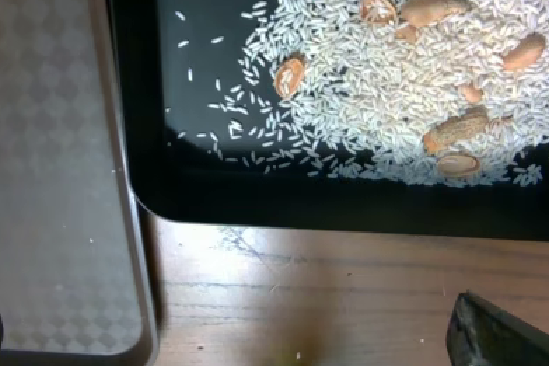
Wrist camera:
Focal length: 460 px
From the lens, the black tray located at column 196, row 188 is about 10.1in away.
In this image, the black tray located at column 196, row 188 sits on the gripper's left.
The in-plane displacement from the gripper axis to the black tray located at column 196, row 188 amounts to 0.5in left and 1.9in down.
